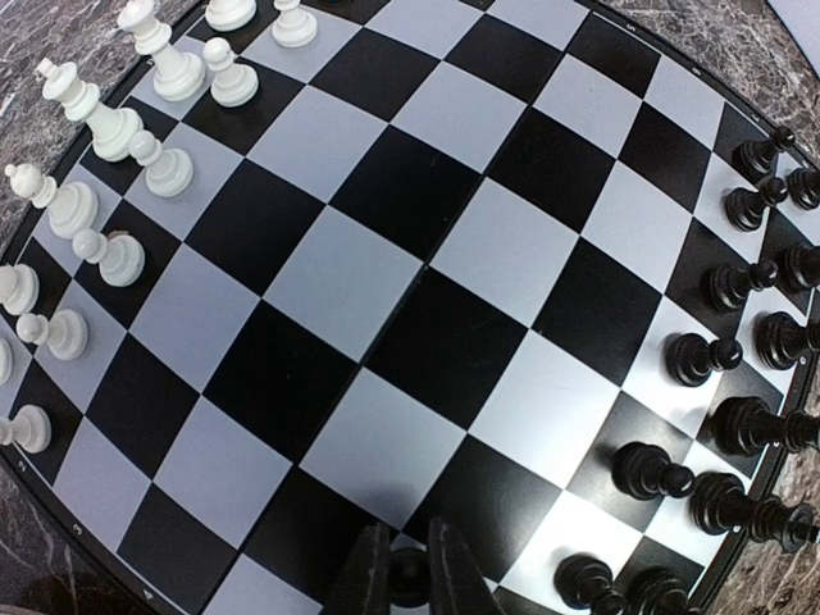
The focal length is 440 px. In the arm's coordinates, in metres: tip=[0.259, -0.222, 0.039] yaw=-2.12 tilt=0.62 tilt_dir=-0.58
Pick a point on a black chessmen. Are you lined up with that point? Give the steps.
Black chessmen: at (730, 282)
Where the gripper would land, going straight down: (408, 527)
Gap right in the image ≈ 0.098 m
Gap up in the image ≈ 0.061 m
Image right, in the arm's axes = (cos(yaw), sin(yaw)) = (cos(-2.12), sin(-2.12)) = (-0.522, -0.853)
Image up, in the arm's axes = (-sin(yaw), cos(yaw)) = (0.853, -0.522)
Move = gap right × image right + gap up × image up = 0.098 × (-0.522, -0.853) + 0.061 × (0.853, -0.522) = (0.001, -0.115) m
Target = tip + move = (0.259, -0.222) + (0.001, -0.115) = (0.260, -0.337) m
Distance to move = √(0.001² + (-0.115)²) = 0.115 m
Lined up (within 0.02 m)? 0.115 ≥ 0.02, so no
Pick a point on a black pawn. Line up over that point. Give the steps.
Black pawn: at (693, 359)
Where the gripper would land, going straight down: (408, 527)
Gap right in the image ≈ 0.080 m
Gap up in the image ≈ 0.040 m
Image right, in the arm's axes = (cos(yaw), sin(yaw)) = (cos(-2.12), sin(-2.12)) = (-0.522, -0.853)
Image up, in the arm's axes = (-sin(yaw), cos(yaw)) = (0.853, -0.522)
Move = gap right × image right + gap up × image up = 0.080 × (-0.522, -0.853) + 0.040 × (0.853, -0.522) = (-0.008, -0.089) m
Target = tip + move = (0.259, -0.222) + (-0.008, -0.089) = (0.251, -0.311) m
Distance to move = √((-0.008)² + (-0.089)²) = 0.089 m
Already lined up (within 0.02 m)? 0.089 ≥ 0.02, so no
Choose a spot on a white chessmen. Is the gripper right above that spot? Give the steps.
White chessmen: at (235, 86)
Where the gripper would land, going straight down: (408, 527)
Gap right in the image ≈ -0.051 m
Gap up in the image ≈ 0.128 m
Image right, in the arm's axes = (cos(yaw), sin(yaw)) = (cos(-2.12), sin(-2.12)) = (-0.522, -0.853)
Image up, in the arm's axes = (-sin(yaw), cos(yaw)) = (0.853, -0.522)
Move = gap right × image right + gap up × image up = -0.051 × (-0.522, -0.853) + 0.128 × (0.853, -0.522) = (0.136, -0.023) m
Target = tip + move = (0.259, -0.222) + (0.136, -0.023) = (0.395, -0.245) m
Distance to move = √(0.136² + (-0.023)²) = 0.138 m
Lined up (within 0.02 m)? 0.138 ≥ 0.02, so no
